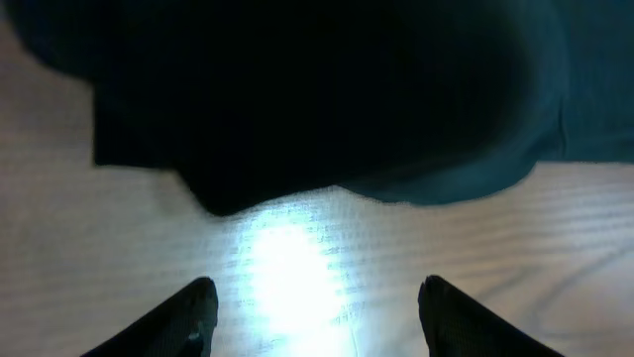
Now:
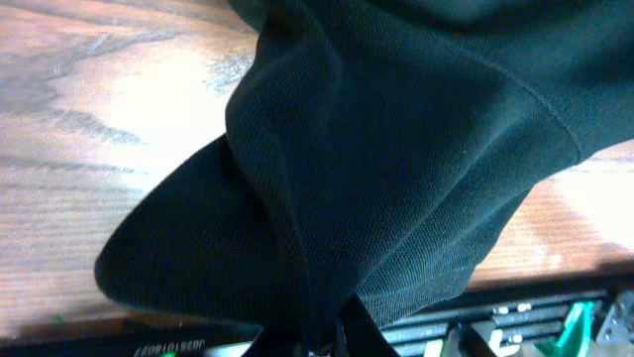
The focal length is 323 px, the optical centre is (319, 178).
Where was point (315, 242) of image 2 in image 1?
moved
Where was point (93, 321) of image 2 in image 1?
out of view
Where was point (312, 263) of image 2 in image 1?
moved
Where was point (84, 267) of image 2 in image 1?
out of view
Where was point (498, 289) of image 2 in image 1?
out of view
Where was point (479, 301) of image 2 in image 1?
out of view
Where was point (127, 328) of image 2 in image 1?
out of view
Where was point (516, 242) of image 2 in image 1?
out of view
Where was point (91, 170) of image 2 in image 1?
out of view
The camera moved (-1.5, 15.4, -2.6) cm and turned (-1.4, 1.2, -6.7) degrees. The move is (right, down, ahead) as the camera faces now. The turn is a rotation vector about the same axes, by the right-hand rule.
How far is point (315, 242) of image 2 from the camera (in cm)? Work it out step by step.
Match in image 1: it moved, so can't triangulate
Depth ≈ 9.2 cm
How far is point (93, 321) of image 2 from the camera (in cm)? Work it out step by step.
Match in image 1: out of view, so can't triangulate
Depth ≈ 22.8 cm
